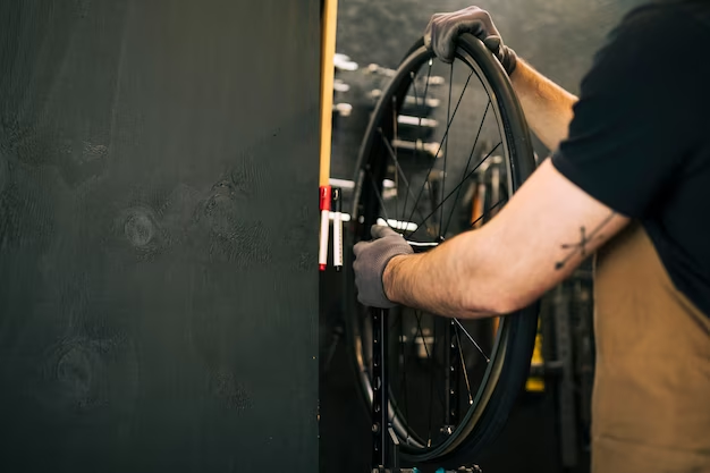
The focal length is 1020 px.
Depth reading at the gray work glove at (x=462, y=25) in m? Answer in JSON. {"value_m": 1.43}
